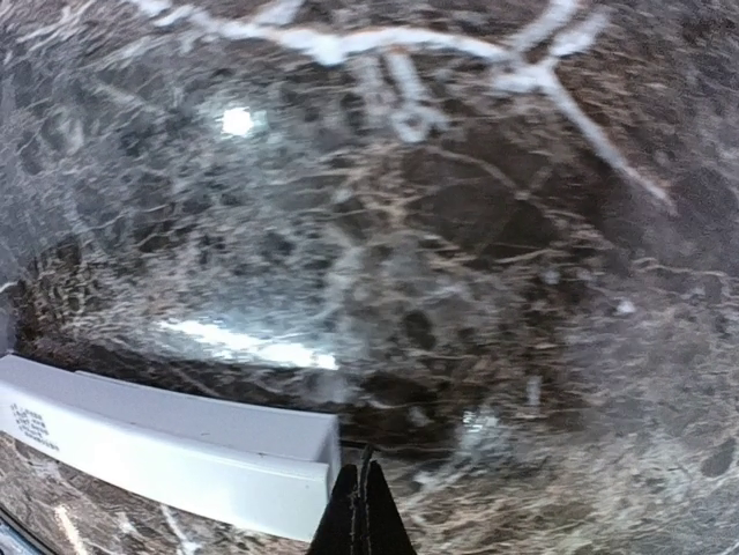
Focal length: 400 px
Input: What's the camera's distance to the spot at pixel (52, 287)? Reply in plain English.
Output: It's roughly 11.5 cm from the lens.
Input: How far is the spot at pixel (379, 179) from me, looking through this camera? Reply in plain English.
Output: About 8.5 cm from the camera.
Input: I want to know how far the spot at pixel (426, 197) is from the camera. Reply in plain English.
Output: Looks like 8.4 cm.
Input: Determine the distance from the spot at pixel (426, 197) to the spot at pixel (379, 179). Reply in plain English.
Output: Estimated: 1.1 cm.
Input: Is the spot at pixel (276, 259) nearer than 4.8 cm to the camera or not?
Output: no
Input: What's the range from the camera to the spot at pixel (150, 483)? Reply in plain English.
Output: It's about 9.4 cm away.
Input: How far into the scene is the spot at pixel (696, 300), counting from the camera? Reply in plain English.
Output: It's about 7.6 cm away.
